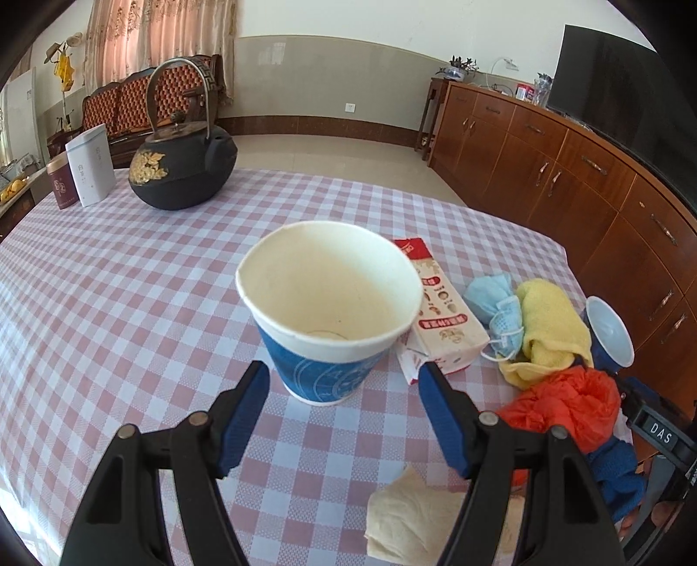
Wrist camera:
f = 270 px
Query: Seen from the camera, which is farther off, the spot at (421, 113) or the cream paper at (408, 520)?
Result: The spot at (421, 113)
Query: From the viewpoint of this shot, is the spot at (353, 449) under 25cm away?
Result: Yes
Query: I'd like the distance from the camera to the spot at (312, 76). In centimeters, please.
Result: About 168.6cm
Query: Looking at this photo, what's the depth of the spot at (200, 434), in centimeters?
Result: About 6.5cm
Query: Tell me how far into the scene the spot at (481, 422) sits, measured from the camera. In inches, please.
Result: About 2.8in
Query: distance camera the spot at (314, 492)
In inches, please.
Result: About 4.4in
